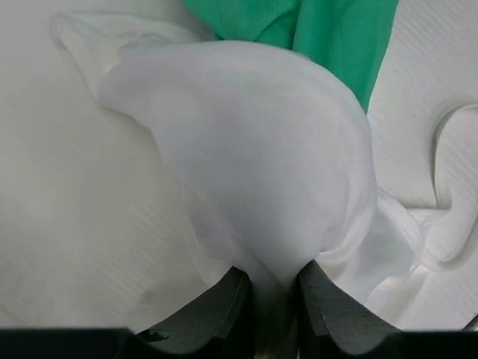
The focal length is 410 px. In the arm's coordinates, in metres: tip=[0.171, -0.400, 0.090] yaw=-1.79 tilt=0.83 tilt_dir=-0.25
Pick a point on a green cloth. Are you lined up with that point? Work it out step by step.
Green cloth: pixel (322, 8)
Going straight down, the gripper lands at: (276, 258)
Gap right in the picture ≈ 0.024 m
Gap up in the picture ≈ 0.113 m
Picture right, in the arm's axes = (cos(yaw), sin(yaw)) = (cos(-1.79), sin(-1.79)) = (-0.217, -0.976)
Picture up, in the arm's axes = (-sin(yaw), cos(yaw)) = (0.976, -0.217)
Move = gap right × picture right + gap up × picture up = 0.024 × (-0.217, -0.976) + 0.113 × (0.976, -0.217) = (0.105, -0.048) m
New position = tip + move = (0.171, -0.400) + (0.105, -0.048) = (0.276, -0.448) m
Length of the move = √(0.105² + (-0.048)²) = 0.115 m
Lined up (within 0.02 m)? 0.115 ≥ 0.02, so no
